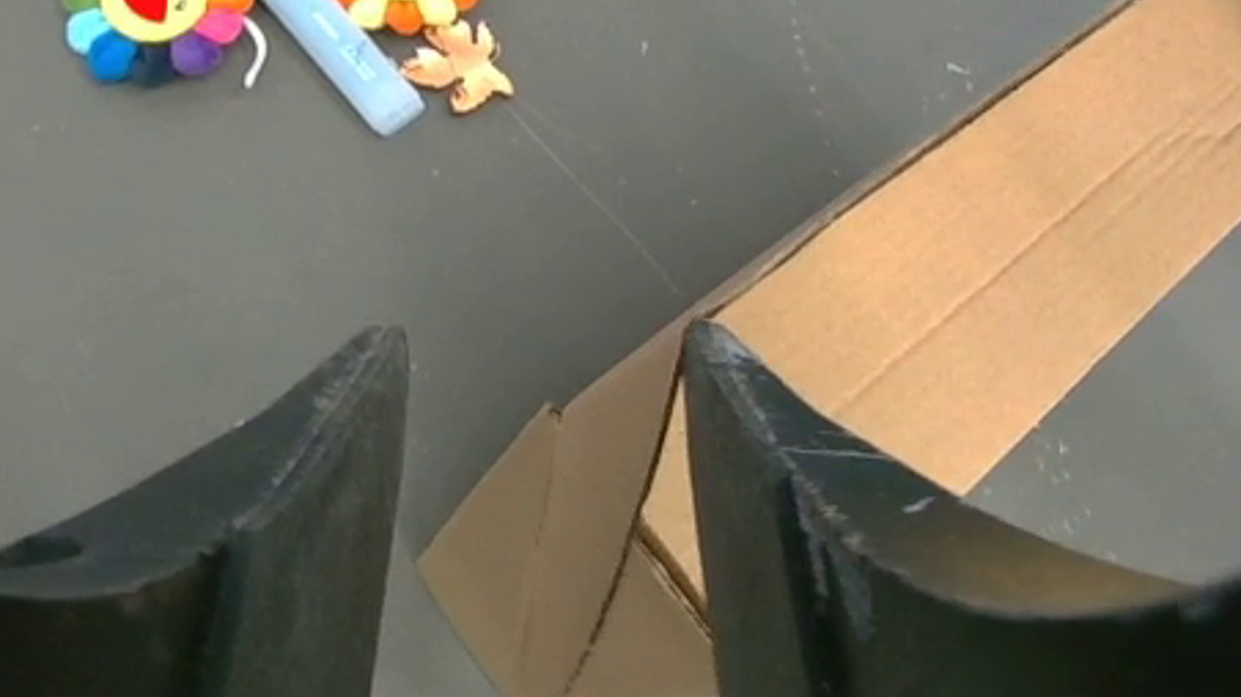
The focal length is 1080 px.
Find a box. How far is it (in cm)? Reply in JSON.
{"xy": [937, 308], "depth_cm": 23.3}
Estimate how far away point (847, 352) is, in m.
0.222
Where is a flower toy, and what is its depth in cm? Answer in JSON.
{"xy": [155, 4], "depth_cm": 40.7}
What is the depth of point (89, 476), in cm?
34.6
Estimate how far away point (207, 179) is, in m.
0.400
